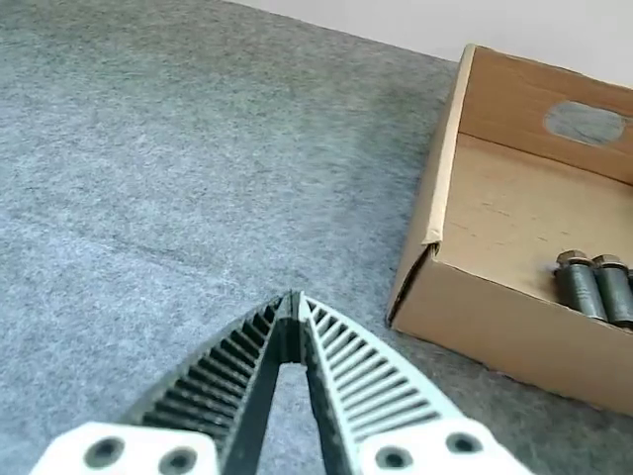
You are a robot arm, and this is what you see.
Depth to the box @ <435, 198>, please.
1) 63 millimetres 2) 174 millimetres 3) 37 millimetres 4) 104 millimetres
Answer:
2
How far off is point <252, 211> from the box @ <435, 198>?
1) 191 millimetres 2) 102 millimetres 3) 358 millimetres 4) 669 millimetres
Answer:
2
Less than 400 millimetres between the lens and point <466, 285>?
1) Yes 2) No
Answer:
1
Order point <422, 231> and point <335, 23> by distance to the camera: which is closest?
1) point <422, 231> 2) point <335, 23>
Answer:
1
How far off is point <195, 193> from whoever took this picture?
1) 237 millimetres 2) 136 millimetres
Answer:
1
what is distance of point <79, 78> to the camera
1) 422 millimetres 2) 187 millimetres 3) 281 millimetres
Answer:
3
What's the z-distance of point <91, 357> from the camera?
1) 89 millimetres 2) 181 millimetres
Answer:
2
